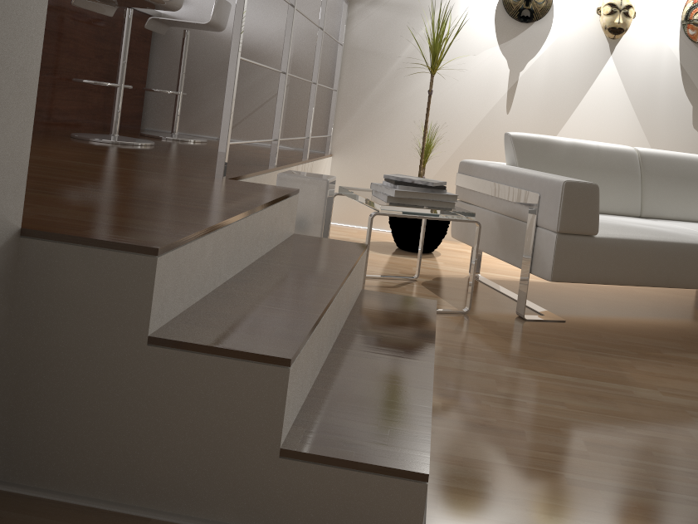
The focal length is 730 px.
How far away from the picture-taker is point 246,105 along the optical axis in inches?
186

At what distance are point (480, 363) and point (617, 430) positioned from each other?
0.50m

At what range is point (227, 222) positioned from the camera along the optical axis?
1.65 metres

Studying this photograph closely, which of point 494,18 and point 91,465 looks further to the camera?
point 494,18

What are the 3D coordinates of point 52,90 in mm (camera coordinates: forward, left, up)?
(3625, 1501, 858)

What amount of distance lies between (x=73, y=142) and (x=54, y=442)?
209cm

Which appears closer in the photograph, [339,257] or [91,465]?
[91,465]

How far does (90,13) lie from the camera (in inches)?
150

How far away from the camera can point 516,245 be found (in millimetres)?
3005

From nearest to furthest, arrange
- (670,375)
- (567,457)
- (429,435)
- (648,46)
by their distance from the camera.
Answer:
(429,435)
(567,457)
(670,375)
(648,46)

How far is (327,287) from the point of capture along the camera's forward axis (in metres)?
1.78

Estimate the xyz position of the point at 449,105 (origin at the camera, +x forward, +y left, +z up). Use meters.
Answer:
(4.54, -0.64, 0.99)

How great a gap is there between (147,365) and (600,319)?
229cm

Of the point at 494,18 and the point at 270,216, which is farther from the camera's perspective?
the point at 494,18

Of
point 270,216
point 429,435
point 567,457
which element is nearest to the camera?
point 429,435

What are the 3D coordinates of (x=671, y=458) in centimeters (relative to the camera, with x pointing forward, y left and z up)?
(183, -77, -46)

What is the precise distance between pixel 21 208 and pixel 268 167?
6.18ft

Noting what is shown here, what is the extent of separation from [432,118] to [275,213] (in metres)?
2.67

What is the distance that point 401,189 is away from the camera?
9.27ft

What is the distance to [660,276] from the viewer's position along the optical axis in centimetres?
292

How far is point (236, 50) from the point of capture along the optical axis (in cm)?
238

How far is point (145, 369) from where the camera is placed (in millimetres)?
1303

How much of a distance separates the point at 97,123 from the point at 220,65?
937mm
